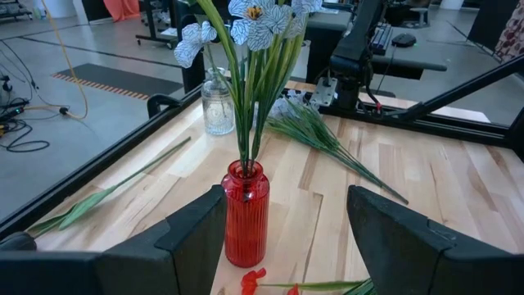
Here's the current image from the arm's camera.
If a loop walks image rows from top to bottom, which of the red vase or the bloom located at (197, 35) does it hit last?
the red vase
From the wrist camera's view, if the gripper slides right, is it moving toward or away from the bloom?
away from
